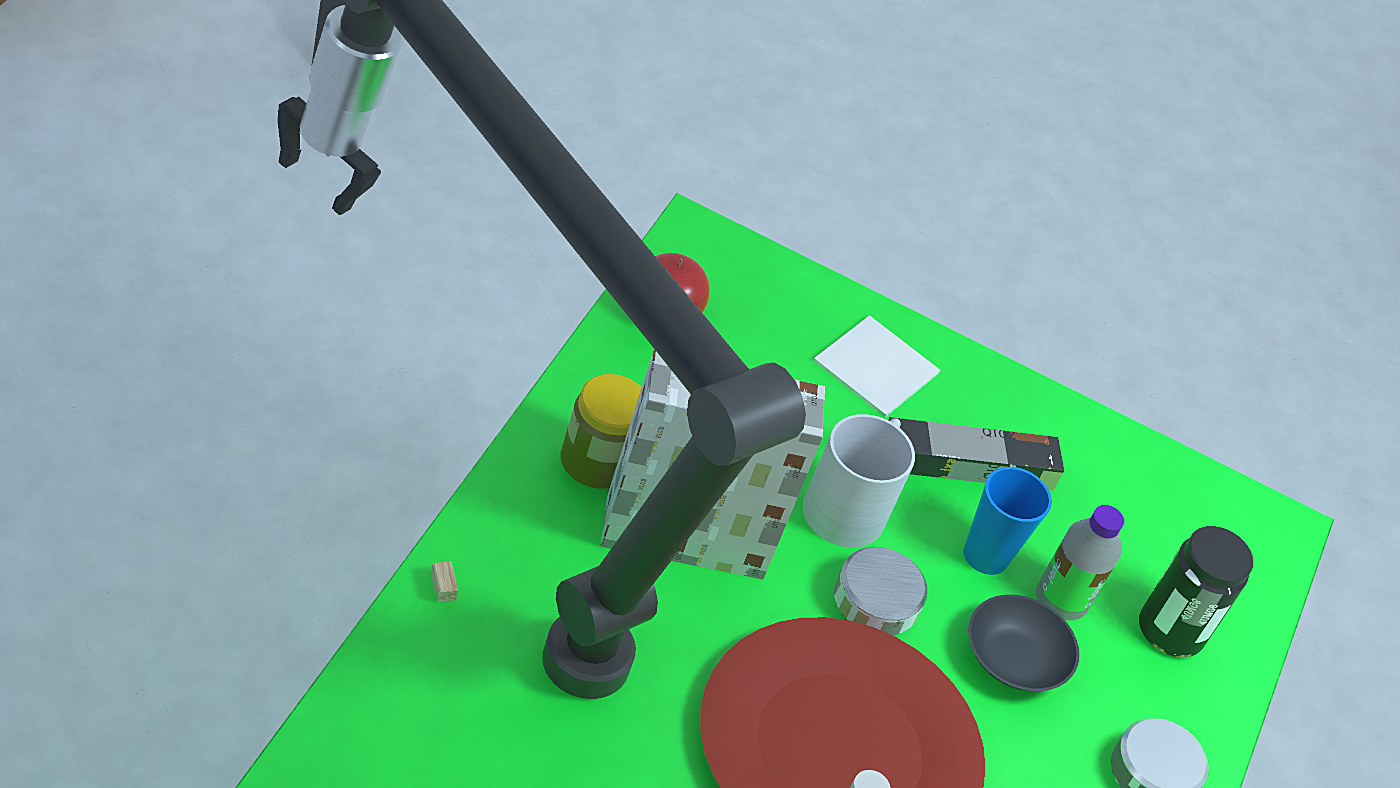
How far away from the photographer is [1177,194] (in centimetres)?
415.1

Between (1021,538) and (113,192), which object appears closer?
(1021,538)

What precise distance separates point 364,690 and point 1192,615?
2.567ft

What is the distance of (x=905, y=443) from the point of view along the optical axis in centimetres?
224.8

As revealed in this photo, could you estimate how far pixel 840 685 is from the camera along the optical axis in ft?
7.084

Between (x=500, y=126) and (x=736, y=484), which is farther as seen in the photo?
(x=736, y=484)

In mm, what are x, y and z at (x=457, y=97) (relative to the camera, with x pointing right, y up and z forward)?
(-204, 249, 1969)

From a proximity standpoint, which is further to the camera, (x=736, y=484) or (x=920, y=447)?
(x=920, y=447)

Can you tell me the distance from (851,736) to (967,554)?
260 mm

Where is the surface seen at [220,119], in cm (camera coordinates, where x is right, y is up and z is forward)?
(-76.4, 43.7, 373.0)

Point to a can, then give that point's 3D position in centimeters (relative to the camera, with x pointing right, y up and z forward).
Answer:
[1158,756], at (42.1, -33.3, 215.0)

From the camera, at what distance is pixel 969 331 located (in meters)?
3.802

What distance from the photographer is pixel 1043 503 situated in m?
2.250

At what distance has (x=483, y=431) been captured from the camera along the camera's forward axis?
343.2 cm

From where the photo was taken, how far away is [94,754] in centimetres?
294.4

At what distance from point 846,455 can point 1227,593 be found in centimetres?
38.6

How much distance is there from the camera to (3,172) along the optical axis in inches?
139.77

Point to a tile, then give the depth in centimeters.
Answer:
[876,366], 243.7 centimeters

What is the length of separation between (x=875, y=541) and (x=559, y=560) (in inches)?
12.59
